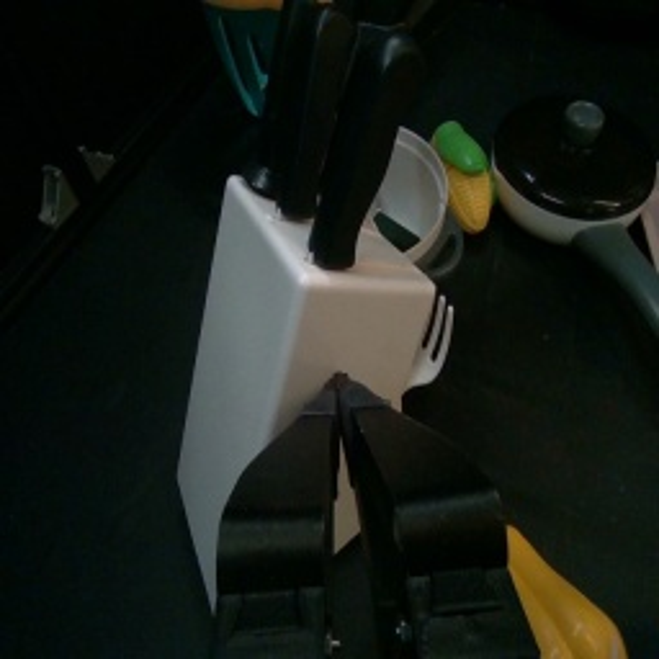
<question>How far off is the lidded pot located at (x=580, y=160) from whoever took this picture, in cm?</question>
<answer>about 32 centimeters</answer>
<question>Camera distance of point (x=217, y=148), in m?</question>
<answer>about 0.44 meters</answer>
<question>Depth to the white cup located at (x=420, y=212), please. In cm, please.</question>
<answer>about 33 centimeters</answer>
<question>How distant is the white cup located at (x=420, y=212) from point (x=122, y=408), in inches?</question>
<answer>about 10 inches</answer>
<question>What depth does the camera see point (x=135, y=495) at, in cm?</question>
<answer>about 27 centimeters</answer>
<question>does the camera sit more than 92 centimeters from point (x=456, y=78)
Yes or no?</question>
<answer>no</answer>
